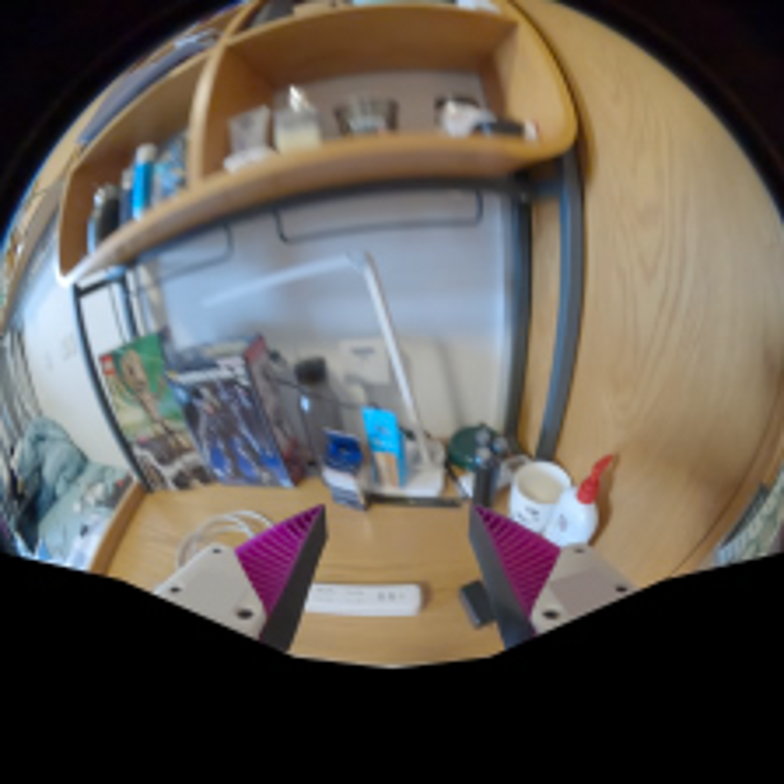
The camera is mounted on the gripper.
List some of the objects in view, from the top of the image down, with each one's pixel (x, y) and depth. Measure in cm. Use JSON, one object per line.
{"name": "model kit box", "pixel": [229, 397], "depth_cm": 46.1}
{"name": "model kit box", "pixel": [145, 407], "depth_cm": 48.1}
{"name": "blue box", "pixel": [386, 442], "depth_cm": 48.7}
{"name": "white desk lamp", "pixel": [425, 477], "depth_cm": 54.9}
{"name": "white mug", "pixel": [537, 488], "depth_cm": 42.6}
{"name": "white bottle with red cap", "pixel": [575, 516], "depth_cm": 30.4}
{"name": "white cable", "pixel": [222, 523], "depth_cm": 49.3}
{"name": "small black box", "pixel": [474, 596], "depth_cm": 31.9}
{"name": "white power strip", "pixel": [369, 600], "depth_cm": 33.9}

